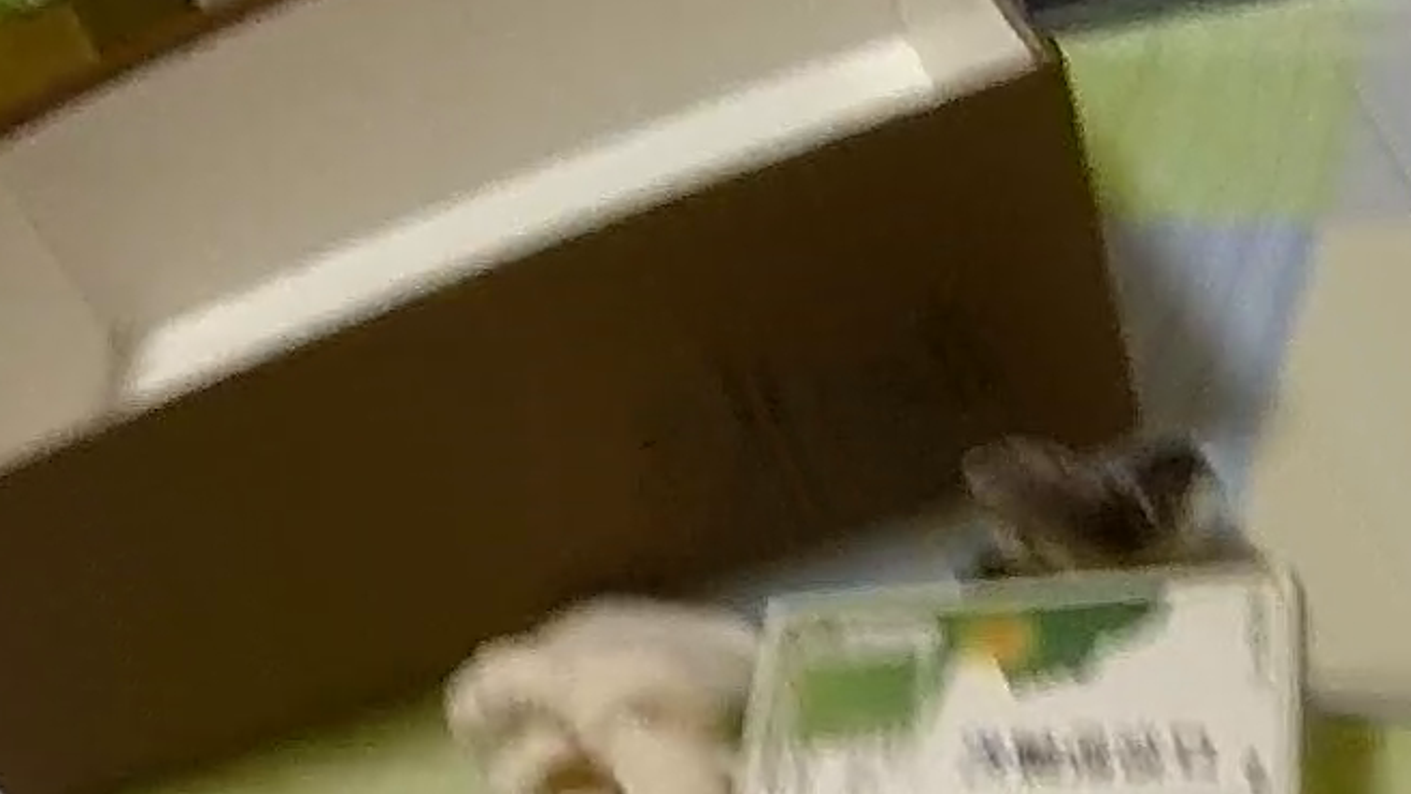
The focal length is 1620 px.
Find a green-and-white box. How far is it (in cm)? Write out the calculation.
Pixel: (1048, 726)
Edges: (744, 745), (1302, 710)
Size in pixels = √((1302 − 744)² + (745 − 710)²) = 559 px
Real size ≈ 11.5 cm
Distance from the camera = focal length × real size / size in pixels = 1620 × 11.5 / 559 = 33.3 cm
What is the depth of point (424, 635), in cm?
42.3
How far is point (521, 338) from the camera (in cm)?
36.0
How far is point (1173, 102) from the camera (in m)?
0.516
